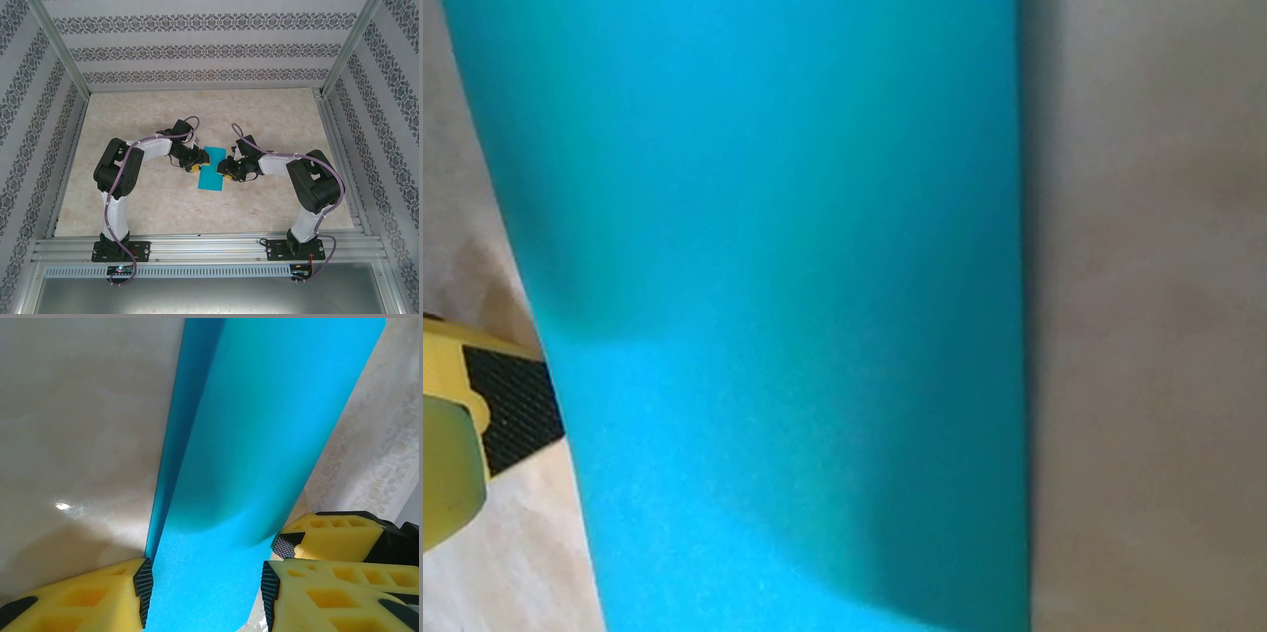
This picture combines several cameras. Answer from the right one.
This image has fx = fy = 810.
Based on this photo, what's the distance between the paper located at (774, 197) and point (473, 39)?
70 mm

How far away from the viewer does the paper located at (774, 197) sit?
92 mm

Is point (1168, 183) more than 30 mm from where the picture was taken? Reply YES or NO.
YES

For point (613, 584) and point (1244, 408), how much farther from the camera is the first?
89 mm

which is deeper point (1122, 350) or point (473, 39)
point (473, 39)

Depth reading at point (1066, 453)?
74 mm

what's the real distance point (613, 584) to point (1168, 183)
129 mm

